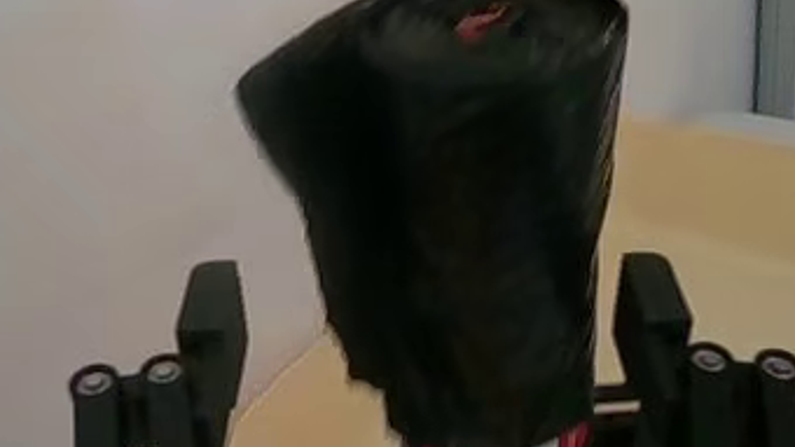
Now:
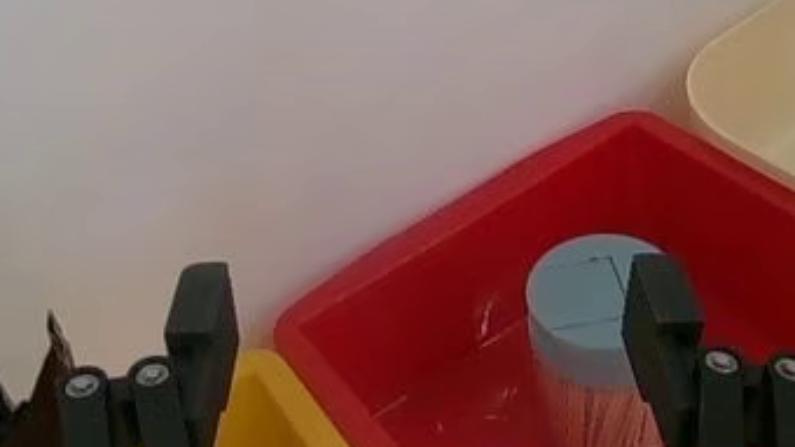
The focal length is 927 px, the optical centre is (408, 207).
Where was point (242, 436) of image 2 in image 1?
out of view
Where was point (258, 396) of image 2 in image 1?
out of view
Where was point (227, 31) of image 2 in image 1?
out of view
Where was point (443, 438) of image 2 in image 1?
out of view
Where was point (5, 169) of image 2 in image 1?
out of view
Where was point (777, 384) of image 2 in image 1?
on the gripper
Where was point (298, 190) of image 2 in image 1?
out of view
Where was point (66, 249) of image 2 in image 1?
out of view
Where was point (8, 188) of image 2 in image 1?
out of view
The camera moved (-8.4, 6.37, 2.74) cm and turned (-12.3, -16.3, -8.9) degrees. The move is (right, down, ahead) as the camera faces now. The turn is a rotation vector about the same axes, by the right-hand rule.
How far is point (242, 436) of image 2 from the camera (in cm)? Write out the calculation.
Same point in image 1: out of view, so can't triangulate
Depth by eye: about 32.4 cm
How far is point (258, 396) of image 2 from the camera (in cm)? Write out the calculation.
Same point in image 1: out of view, so can't triangulate
Depth by eye: about 31.6 cm
